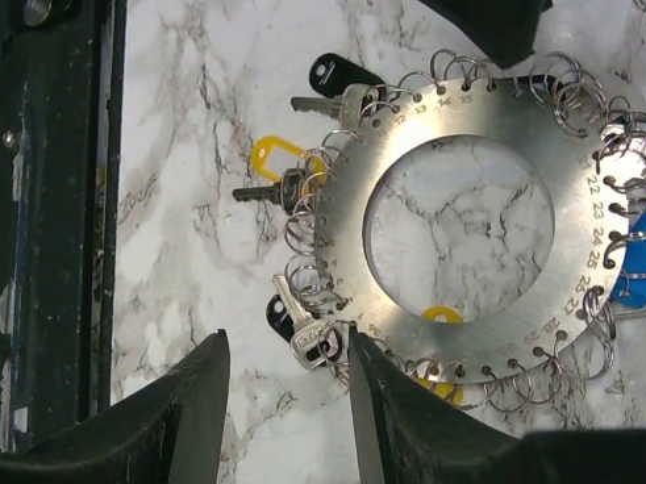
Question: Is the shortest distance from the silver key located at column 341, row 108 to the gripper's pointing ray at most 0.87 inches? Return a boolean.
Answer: False

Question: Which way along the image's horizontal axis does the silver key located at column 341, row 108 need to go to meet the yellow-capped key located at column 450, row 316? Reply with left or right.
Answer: Right

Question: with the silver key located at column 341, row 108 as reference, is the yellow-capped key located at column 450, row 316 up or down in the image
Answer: Down

